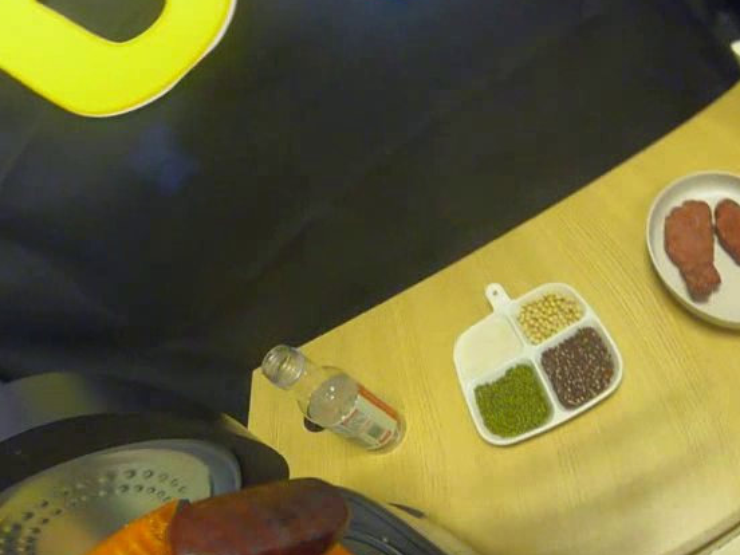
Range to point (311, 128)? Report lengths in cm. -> 50.5
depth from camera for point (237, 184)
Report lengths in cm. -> 55.4
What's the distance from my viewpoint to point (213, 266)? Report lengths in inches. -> 24.3
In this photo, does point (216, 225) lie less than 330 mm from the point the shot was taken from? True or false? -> false
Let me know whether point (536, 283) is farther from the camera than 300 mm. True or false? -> true
